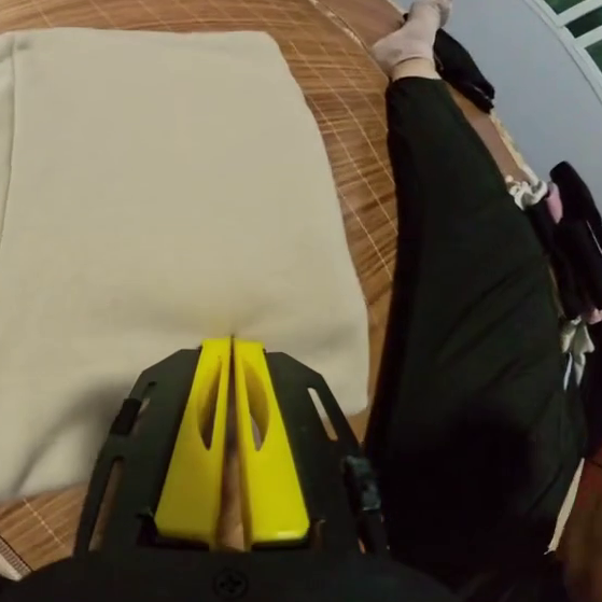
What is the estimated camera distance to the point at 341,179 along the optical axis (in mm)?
413

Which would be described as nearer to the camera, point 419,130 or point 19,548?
point 19,548

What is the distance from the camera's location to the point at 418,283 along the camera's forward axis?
37.7 centimetres

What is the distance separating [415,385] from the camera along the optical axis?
322 millimetres

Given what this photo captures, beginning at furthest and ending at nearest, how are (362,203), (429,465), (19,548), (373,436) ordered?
1. (362,203)
2. (373,436)
3. (429,465)
4. (19,548)

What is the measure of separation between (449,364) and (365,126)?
406mm

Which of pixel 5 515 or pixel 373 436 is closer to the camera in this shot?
pixel 5 515

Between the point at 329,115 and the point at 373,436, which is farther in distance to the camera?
the point at 329,115

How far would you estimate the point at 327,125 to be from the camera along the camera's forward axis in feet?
1.409

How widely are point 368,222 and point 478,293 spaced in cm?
17.3

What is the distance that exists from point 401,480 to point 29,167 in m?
0.430

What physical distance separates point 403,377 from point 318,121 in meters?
0.370

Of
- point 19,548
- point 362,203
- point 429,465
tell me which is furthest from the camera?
point 362,203

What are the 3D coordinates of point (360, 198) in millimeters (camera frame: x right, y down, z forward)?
(87, -145, 427)

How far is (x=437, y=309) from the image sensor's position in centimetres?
34.7

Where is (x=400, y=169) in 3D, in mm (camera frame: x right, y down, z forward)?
(170, -218, 482)

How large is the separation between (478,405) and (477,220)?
0.768ft

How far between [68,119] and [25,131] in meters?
0.034

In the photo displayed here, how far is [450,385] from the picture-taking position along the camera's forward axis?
0.996 feet

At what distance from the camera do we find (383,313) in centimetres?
39.4

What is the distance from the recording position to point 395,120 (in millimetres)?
513

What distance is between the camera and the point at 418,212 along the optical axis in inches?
16.83

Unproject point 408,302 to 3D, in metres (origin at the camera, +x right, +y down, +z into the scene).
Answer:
(0.138, -0.001, 0.383)
